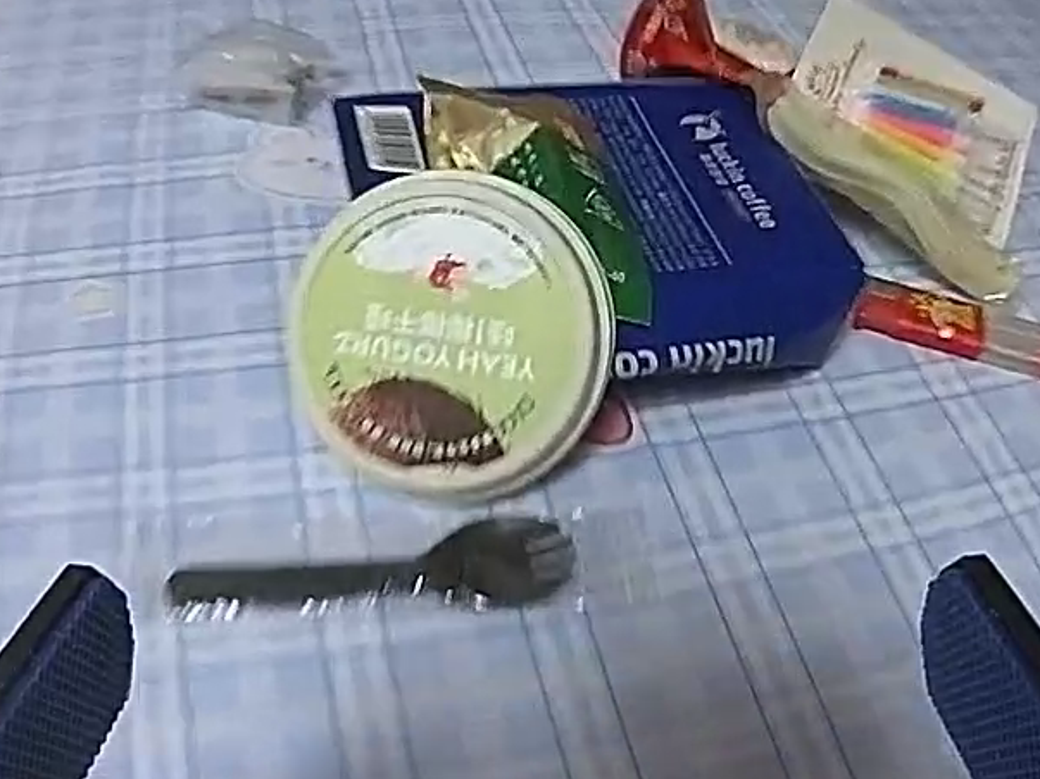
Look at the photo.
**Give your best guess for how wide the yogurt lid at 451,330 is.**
8.5 cm

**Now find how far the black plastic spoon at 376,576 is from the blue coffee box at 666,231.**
13.5 cm

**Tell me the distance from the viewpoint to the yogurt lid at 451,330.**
Around 27.1 cm.

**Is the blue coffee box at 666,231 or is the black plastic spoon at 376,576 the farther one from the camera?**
Looks like the blue coffee box.

